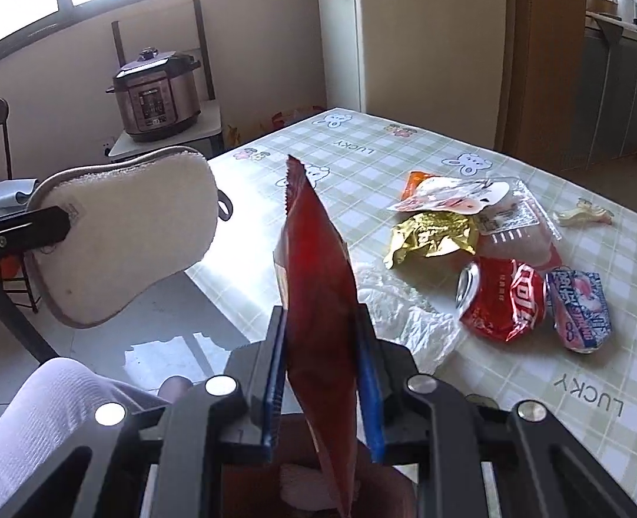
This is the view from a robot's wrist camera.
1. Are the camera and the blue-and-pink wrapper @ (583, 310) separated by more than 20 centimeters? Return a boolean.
true
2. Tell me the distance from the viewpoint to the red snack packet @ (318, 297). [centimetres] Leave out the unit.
10.5
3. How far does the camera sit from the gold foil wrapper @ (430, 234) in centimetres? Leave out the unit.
40.7
